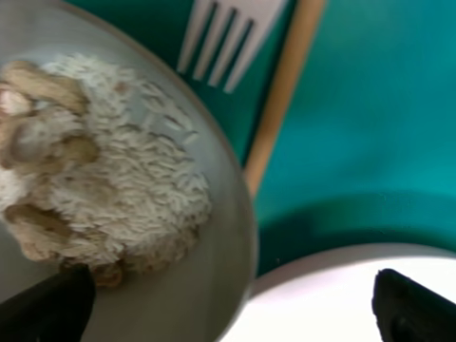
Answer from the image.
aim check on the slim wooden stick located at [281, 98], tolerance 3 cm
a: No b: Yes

a

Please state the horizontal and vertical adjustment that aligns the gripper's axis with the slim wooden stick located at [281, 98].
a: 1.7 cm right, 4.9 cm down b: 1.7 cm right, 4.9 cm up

b

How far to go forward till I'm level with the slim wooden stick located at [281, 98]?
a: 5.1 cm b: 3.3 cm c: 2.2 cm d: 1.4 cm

b

